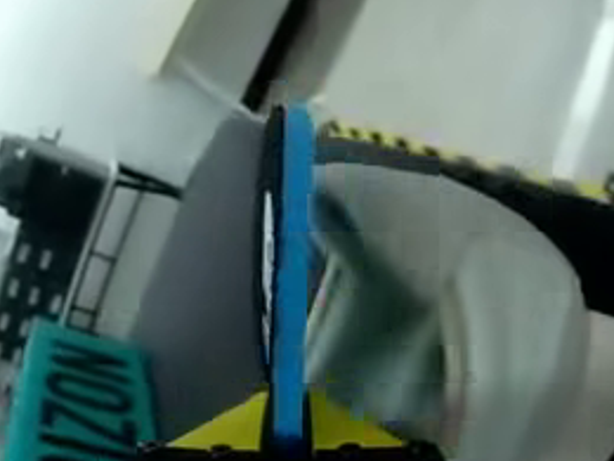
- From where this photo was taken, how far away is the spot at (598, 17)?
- about 105.2cm
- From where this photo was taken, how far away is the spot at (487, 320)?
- about 10.7cm
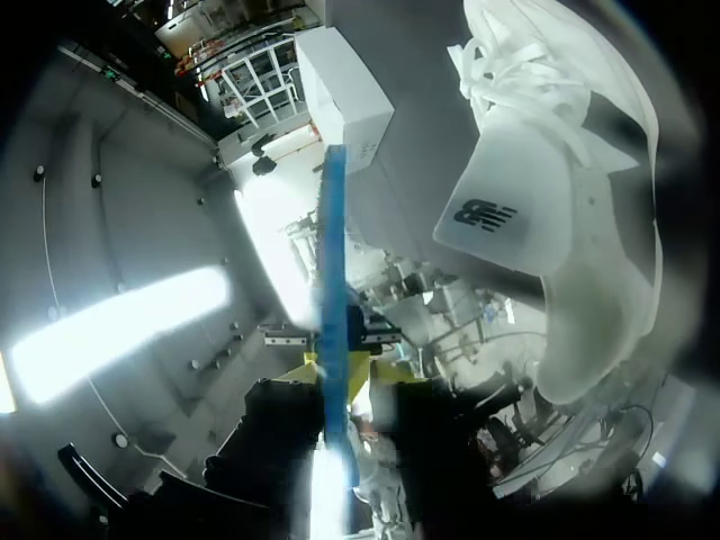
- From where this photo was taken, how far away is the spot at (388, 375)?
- about 9.1cm
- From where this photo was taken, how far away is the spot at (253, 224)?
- about 449.5cm
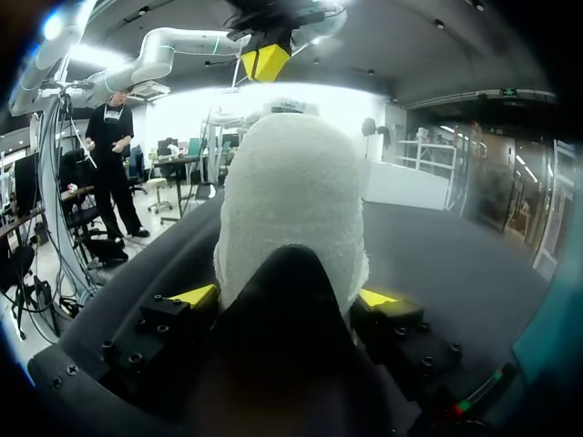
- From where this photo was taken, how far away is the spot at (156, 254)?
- about 17.6cm
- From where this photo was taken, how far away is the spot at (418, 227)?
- about 29.7cm
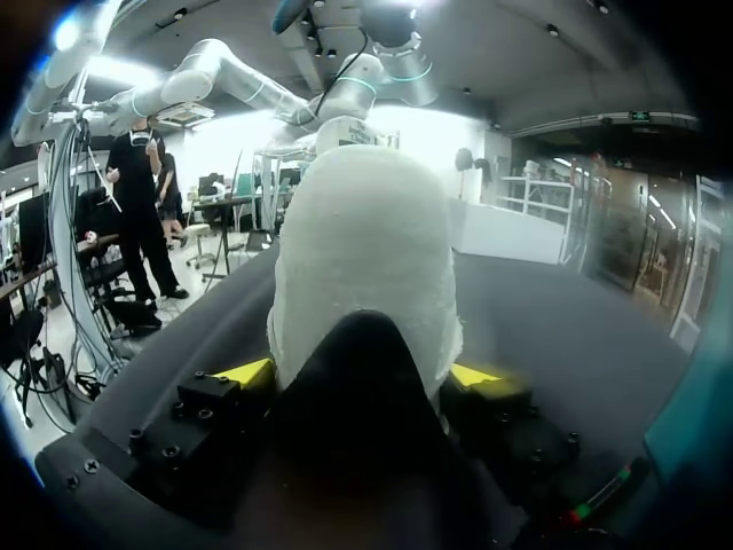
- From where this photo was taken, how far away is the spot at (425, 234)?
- about 6.9cm
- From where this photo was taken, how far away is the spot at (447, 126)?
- about 393.1cm
